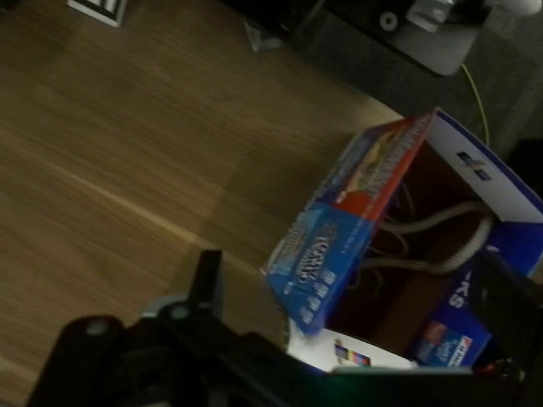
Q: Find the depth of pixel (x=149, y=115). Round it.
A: The depth is 60 cm.
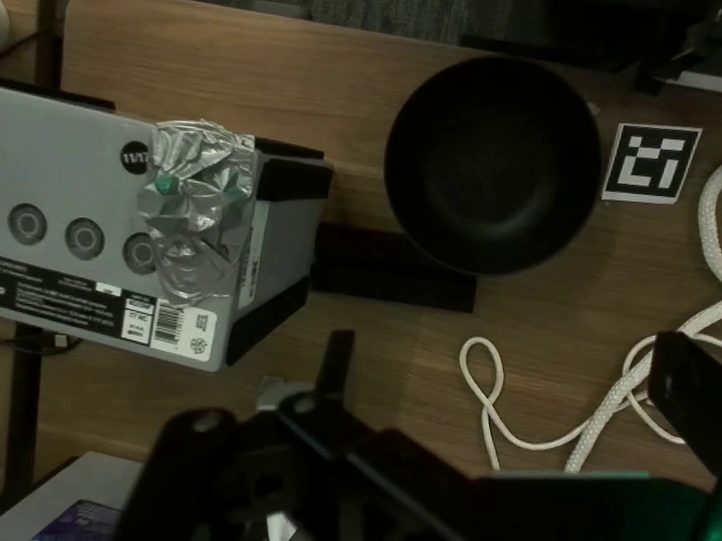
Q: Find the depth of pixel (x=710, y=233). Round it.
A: The depth is 46 cm.
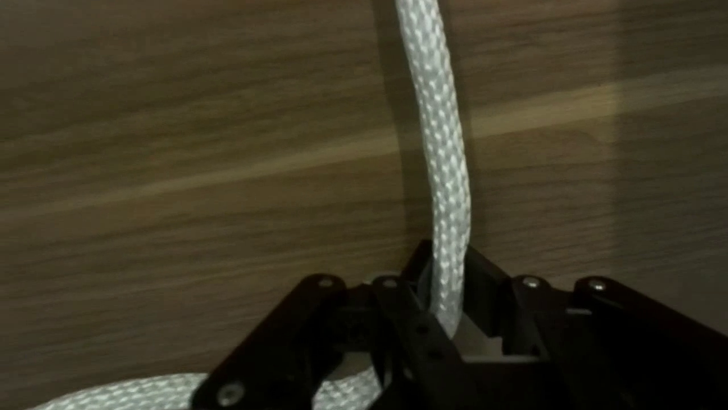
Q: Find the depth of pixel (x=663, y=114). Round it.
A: The depth is 17 cm.
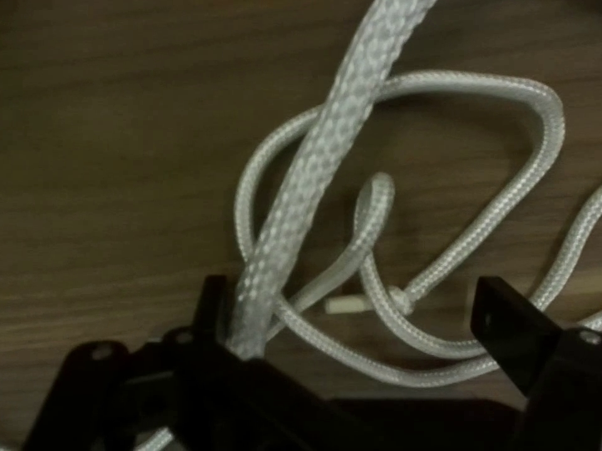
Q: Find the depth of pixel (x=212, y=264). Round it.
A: The depth is 16 cm.
